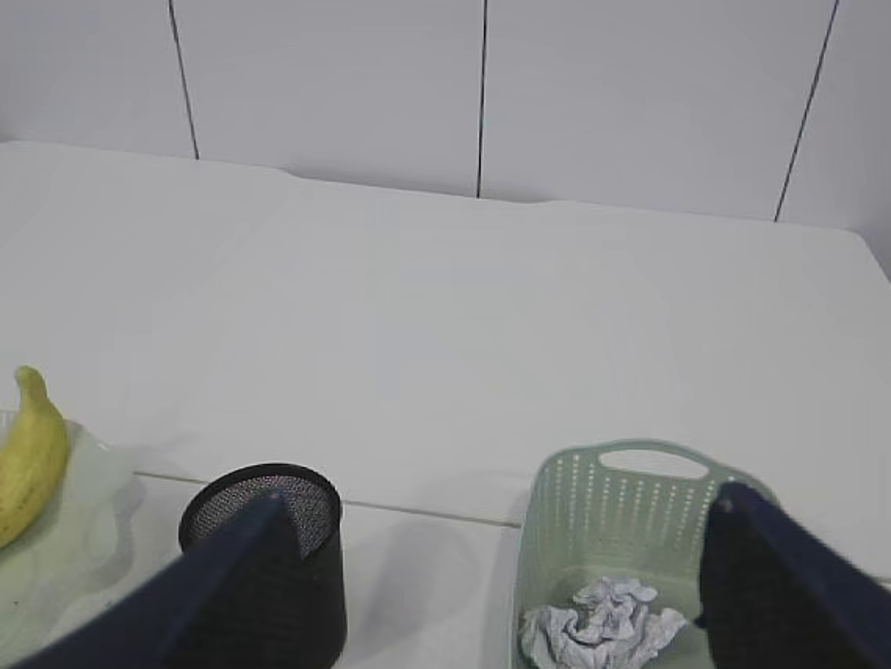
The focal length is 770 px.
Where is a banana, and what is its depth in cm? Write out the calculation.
Pixel: (36, 450)
Opposite edges: (34, 370), (34, 519)
Span in pixels = 519 - 370 = 149 px
Actual span: about 10.1 cm
Depth = focal length * actual span / span in pixels = 770 * 10.1 / 149 = 52.2 cm
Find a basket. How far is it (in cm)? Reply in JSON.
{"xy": [600, 520], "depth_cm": 51.5}
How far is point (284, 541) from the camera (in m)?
0.110
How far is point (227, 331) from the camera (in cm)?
75.1
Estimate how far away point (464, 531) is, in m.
0.550
